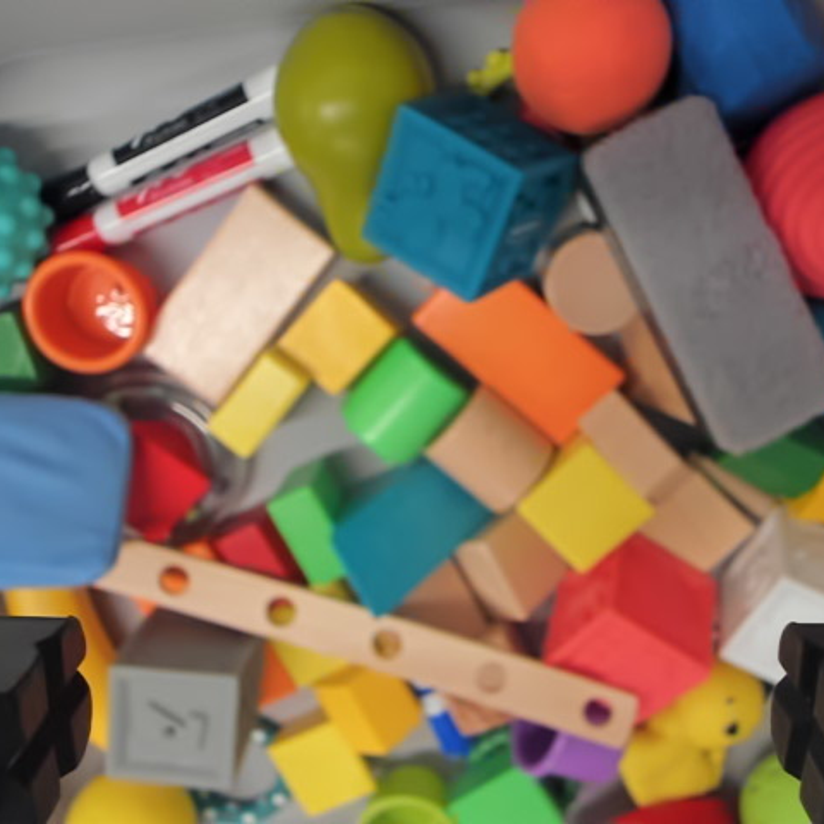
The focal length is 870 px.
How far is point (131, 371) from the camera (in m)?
0.405
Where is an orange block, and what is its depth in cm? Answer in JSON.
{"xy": [505, 335], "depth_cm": 38.7}
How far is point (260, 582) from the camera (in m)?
0.394
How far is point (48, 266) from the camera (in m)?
0.365
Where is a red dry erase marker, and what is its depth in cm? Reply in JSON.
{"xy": [258, 158], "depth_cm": 37.3}
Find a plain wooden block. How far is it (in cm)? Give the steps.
Pixel: (261, 258)
Endpoints: (174, 376), (294, 217)
Size in pixels = sqrt((294 - 174)^2 + (376 - 217)^2) = 199 px
Real size: about 8.9 cm
Depth = focal length * real size / size in pixels = 870 * 8.9 / 199 = 38.9 cm
